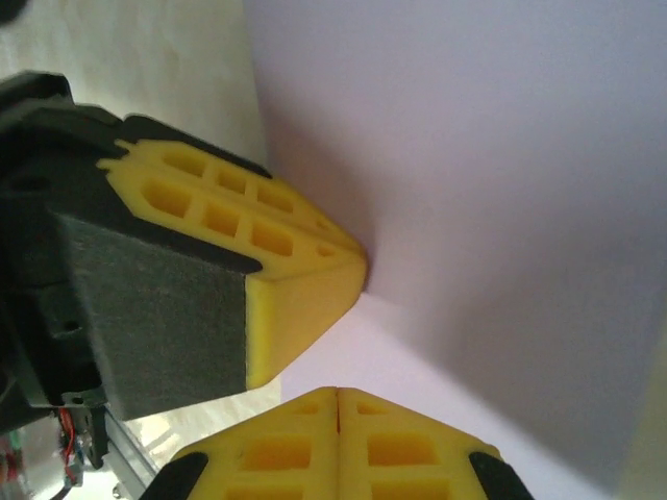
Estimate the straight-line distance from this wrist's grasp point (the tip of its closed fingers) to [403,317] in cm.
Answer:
2.9

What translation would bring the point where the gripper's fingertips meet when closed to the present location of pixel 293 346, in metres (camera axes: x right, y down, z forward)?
(-0.010, -0.014, 0.004)

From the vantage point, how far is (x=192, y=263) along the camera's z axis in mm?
74

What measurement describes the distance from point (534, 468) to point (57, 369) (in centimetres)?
11.4

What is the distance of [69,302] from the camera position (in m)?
0.085

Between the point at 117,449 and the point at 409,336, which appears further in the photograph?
the point at 117,449

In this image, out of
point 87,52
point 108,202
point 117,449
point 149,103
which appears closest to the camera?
point 108,202

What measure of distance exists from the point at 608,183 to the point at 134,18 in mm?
180

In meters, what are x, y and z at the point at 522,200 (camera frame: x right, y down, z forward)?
(0.038, -0.011, 0.082)

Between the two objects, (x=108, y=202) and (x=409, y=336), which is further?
(x=409, y=336)

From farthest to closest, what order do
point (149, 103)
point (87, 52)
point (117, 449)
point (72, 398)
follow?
1. point (117, 449)
2. point (87, 52)
3. point (149, 103)
4. point (72, 398)

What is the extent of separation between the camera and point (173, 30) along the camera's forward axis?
14.9 cm

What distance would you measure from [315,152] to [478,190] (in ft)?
0.159

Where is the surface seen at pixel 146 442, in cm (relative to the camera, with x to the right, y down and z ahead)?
(-12.2, 12.3, 26.5)

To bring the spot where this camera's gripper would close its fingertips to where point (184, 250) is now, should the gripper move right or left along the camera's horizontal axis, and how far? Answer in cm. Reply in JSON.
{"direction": "left", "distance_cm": 2.8}

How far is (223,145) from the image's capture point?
0.469 feet

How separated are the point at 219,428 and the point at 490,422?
138mm

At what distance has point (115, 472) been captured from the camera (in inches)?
12.57

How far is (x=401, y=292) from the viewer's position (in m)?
0.106

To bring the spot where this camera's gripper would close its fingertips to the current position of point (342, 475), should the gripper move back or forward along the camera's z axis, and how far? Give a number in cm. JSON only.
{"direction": "back", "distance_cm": 3.4}

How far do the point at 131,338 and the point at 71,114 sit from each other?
0.054 metres

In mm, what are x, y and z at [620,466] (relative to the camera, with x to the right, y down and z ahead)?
(57, 42, 80)

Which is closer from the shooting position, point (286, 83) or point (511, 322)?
point (511, 322)

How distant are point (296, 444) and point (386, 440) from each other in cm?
1.6

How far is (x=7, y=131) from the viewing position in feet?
0.265

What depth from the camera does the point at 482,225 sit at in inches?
3.48

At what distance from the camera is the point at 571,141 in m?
0.074
